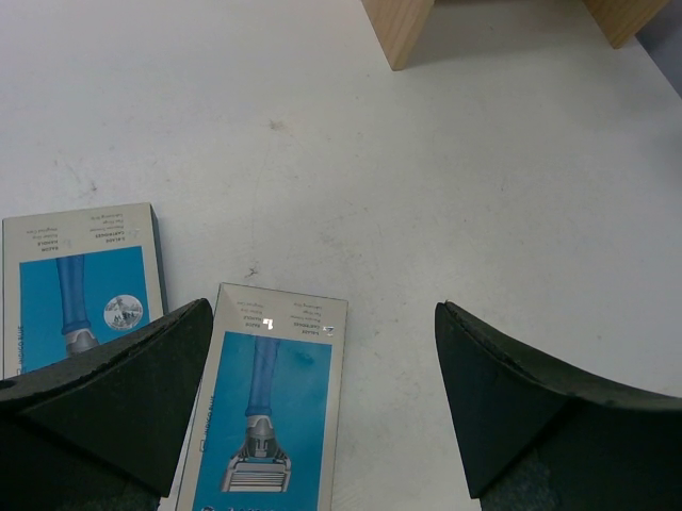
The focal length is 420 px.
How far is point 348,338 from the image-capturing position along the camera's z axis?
1.292 feet

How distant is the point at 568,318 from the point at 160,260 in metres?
0.421

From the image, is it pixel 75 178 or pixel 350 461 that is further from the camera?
pixel 75 178

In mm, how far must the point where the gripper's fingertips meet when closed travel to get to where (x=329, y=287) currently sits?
257

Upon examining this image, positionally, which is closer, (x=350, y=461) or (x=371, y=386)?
(x=350, y=461)

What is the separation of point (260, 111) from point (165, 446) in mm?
410

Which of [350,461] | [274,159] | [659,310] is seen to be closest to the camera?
[350,461]

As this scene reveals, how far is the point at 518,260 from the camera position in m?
0.465

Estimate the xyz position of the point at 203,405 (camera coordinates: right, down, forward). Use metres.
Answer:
(-0.103, 0.110, 0.317)

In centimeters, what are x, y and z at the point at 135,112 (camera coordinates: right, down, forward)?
(-20.8, -15.2, 42.6)

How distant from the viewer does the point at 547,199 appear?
0.505 m

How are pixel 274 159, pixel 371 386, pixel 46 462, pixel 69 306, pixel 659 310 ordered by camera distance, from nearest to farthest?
pixel 46 462 → pixel 69 306 → pixel 371 386 → pixel 274 159 → pixel 659 310

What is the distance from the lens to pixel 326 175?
1.473ft

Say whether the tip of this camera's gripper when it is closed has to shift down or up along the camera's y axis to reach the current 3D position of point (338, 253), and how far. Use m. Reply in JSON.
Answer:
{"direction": "up", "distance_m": 0.023}

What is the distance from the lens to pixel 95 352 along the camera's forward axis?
9.5 centimetres

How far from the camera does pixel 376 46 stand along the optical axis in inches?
20.87

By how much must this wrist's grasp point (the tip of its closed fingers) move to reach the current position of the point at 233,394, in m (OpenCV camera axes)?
(-0.077, 0.087, 0.176)

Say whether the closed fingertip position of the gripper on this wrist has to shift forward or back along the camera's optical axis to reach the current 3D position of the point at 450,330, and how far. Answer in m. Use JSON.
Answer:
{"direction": "back", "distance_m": 0.020}

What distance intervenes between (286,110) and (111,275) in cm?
25.5

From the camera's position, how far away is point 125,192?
0.395 metres

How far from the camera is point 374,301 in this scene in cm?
41.1

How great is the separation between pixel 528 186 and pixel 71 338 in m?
0.494

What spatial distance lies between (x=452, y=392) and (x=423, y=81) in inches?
19.10

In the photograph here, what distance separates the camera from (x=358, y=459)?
35.9cm

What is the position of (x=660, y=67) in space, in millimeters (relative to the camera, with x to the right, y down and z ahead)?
(543, -326, 700)

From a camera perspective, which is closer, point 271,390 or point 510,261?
point 271,390

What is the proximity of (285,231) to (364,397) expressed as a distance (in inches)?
6.90
